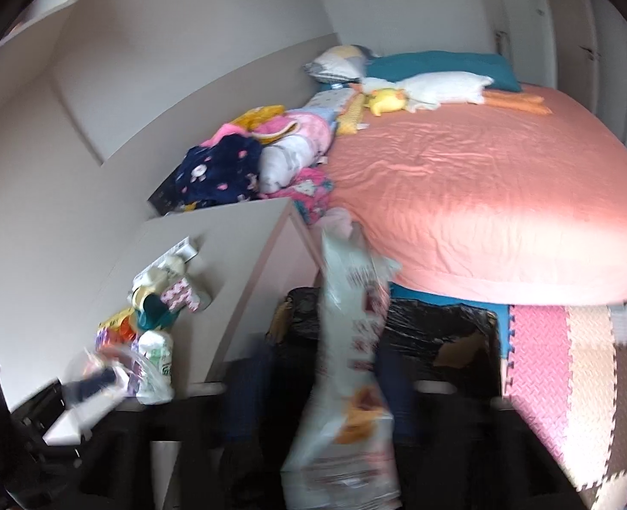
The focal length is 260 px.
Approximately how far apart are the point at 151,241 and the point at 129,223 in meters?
0.155

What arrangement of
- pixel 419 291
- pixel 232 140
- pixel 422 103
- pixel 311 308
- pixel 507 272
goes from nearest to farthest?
pixel 311 308 → pixel 232 140 → pixel 507 272 → pixel 419 291 → pixel 422 103

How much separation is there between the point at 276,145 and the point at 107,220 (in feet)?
1.845

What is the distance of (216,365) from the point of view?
0.278 m

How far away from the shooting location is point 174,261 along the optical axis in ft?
1.268

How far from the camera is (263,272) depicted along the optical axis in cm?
36.8

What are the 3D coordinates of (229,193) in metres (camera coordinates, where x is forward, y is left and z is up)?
(0.618, 0.207, 0.154)

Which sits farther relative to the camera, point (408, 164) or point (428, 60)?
point (428, 60)

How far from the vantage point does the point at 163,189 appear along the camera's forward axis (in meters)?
0.686

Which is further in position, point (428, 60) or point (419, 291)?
point (428, 60)

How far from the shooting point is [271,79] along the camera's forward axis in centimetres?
114.0

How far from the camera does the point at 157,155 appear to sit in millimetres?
658

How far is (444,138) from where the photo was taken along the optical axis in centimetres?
91.1

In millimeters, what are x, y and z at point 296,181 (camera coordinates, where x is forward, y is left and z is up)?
(815, 54, 234)

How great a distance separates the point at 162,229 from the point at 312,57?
1.730 meters

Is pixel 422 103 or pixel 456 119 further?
pixel 422 103

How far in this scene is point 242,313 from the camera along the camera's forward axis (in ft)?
1.068

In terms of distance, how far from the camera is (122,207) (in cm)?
57.3

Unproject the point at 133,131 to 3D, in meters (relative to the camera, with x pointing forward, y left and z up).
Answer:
(0.565, 0.516, 0.363)

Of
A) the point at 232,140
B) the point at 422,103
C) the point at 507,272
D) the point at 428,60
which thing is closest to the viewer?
the point at 232,140

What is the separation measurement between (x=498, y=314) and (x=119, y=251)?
4.264 ft

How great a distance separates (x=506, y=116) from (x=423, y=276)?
3.082ft

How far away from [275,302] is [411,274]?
62.5 centimetres
